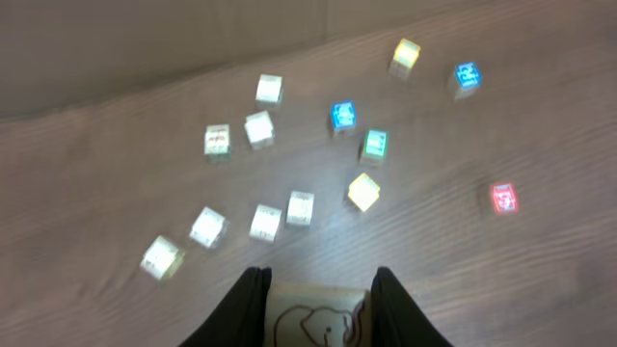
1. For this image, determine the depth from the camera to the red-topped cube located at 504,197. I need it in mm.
386 millimeters
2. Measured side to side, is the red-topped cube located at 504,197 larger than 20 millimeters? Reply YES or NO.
YES
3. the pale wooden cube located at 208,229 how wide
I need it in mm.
37 millimeters
